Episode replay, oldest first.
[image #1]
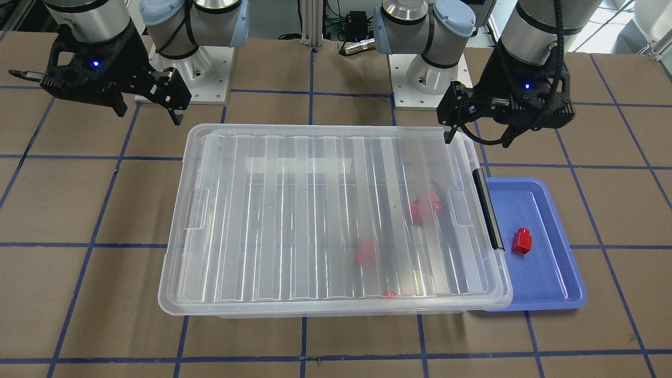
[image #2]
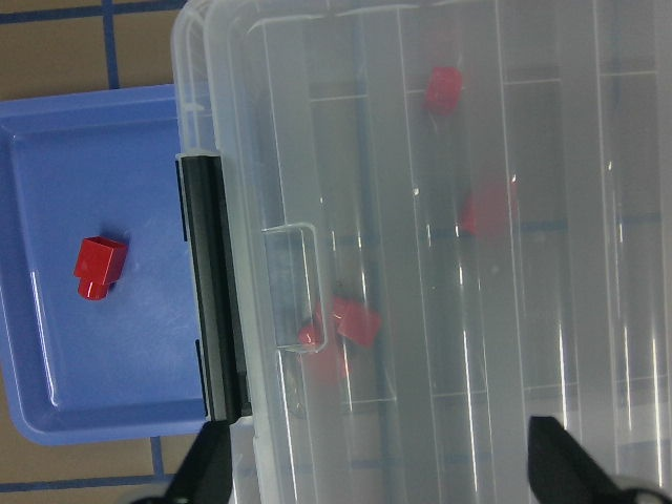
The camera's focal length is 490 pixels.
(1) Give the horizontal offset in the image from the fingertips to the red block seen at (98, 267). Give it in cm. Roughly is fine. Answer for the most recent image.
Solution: left 24 centimeters
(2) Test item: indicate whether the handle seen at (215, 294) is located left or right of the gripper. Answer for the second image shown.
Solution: left
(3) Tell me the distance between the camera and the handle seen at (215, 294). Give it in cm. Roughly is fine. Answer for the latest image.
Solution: 31 centimeters
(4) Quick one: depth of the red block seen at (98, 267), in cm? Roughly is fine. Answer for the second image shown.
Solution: 45 centimeters
